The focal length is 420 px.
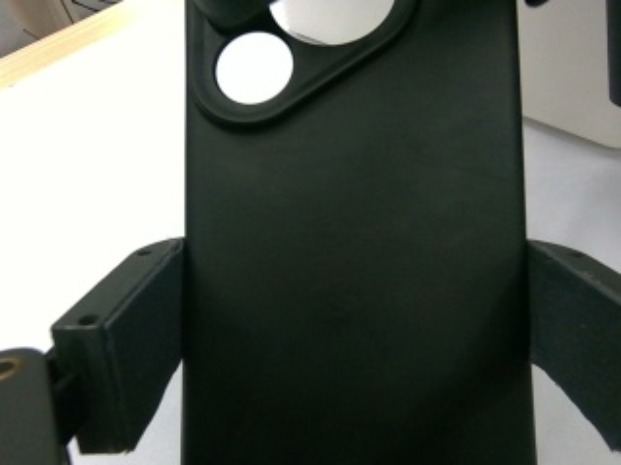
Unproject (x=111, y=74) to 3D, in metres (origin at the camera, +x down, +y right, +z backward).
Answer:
(-0.123, -0.155, -0.330)

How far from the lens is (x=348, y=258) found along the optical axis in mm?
86

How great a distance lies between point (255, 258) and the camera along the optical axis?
0.288 feet

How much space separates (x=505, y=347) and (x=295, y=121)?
0.206 feet

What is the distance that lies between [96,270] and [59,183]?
0.08 metres

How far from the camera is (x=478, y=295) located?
0.274 feet

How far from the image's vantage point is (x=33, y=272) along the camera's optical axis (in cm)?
21.6

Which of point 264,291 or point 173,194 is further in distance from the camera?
point 173,194

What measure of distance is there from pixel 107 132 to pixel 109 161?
0.102 ft

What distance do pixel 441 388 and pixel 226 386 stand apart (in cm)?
4.4

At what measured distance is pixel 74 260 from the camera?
0.22 meters

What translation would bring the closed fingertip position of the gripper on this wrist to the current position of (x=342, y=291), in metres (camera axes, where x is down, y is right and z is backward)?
(0.005, -0.005, 0.027)

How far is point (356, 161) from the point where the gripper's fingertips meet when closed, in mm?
35

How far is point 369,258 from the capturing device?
85 mm

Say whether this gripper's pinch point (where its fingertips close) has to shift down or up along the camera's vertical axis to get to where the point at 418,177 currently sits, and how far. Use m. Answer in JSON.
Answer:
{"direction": "up", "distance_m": 0.019}

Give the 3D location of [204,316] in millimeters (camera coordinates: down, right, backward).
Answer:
(18, -22, -89)

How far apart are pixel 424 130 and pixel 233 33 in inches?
1.79

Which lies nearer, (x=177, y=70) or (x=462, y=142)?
(x=462, y=142)

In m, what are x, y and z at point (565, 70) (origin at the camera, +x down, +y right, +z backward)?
(-0.088, 0.138, -0.224)

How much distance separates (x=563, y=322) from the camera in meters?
0.08

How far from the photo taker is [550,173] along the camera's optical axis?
9.22 inches

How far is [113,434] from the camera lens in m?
0.07

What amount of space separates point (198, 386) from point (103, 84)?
30.5cm

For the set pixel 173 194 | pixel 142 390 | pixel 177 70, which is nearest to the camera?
pixel 142 390

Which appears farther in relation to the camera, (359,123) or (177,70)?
(177,70)

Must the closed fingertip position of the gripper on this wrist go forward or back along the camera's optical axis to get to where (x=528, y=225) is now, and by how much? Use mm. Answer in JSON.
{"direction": "forward", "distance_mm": 100}

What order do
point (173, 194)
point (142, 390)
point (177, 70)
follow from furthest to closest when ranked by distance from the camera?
1. point (177, 70)
2. point (173, 194)
3. point (142, 390)
